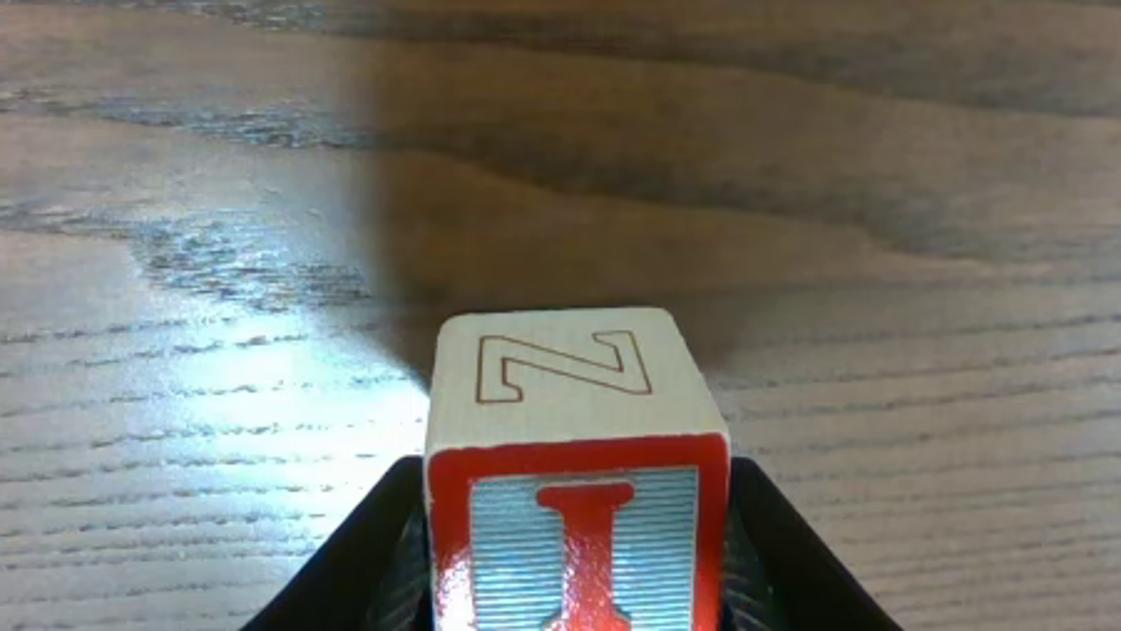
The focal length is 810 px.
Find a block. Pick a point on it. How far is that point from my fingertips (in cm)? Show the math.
Where the fingertips would meet: pixel (562, 499), depth: about 9.5 cm
Block: pixel (577, 438), depth: about 7.7 cm
Forward = object depth - fingertip depth = 7.7 - 9.5 = -1.8 cm
Right of the fingertips: about 0.2 cm
Down from the fingertips: about -1.2 cm
Distance = sqrt(forward^2 + right^2 + down^2) = sqrt((-1.8)^2 + 0.2^2 + (-1.2)^2) = 2.2 cm
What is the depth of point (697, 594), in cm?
8.3
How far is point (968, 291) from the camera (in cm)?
11.1
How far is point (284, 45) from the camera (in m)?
0.09
